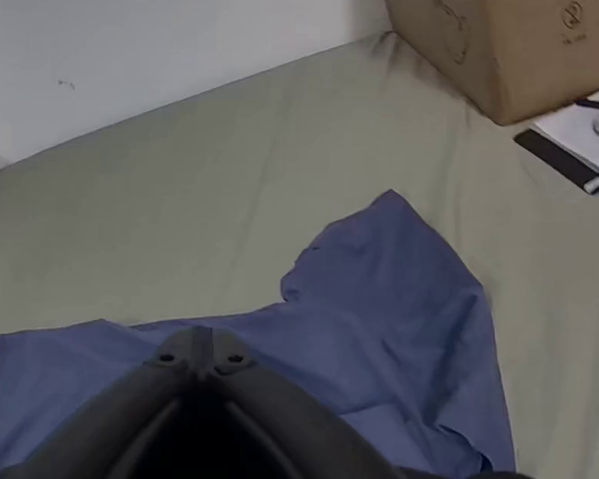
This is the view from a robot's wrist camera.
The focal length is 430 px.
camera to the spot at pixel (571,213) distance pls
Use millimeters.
about 457 mm
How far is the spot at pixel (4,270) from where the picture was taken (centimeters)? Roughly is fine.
about 68 cm
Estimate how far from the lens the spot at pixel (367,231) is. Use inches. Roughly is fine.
about 20 in
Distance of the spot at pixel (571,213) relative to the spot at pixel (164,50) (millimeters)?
about 1021 mm
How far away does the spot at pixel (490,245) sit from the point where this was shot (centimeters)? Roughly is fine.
about 47 cm
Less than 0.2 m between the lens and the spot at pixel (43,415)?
no
